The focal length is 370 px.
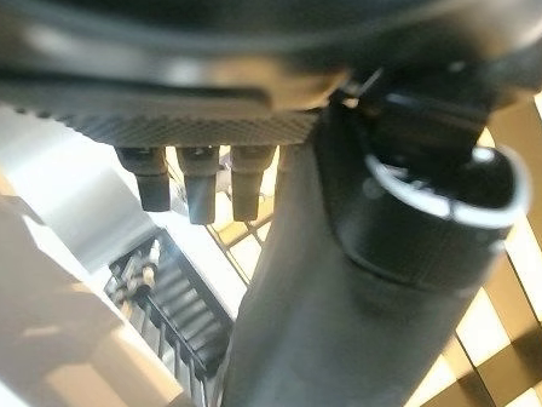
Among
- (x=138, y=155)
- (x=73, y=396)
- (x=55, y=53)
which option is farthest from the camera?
(x=138, y=155)

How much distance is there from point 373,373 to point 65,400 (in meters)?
0.06

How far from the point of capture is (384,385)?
61 millimetres

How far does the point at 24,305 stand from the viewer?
8.7 centimetres

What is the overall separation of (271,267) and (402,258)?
0.02m

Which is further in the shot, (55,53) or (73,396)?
(73,396)

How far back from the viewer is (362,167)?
0.161ft

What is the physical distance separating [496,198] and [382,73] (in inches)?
0.90

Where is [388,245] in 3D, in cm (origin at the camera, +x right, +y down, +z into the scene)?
(1.5, 0.6, 4.8)

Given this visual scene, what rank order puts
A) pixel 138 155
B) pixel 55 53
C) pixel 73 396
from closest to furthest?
pixel 55 53 → pixel 73 396 → pixel 138 155

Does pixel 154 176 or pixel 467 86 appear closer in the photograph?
pixel 467 86

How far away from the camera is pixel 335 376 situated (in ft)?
0.20

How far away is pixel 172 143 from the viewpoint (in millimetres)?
84

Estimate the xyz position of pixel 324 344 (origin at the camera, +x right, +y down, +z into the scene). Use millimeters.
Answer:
(9, 23, 59)

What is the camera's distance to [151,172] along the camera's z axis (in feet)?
0.42

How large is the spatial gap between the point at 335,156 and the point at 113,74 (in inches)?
1.26

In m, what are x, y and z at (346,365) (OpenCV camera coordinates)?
(0.013, 0.027, 0.061)

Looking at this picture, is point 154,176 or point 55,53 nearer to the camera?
point 55,53

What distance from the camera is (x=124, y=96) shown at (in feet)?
0.18

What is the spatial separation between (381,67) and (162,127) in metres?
0.04

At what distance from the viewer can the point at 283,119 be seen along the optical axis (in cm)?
7.1

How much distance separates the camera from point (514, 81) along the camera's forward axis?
0.06m
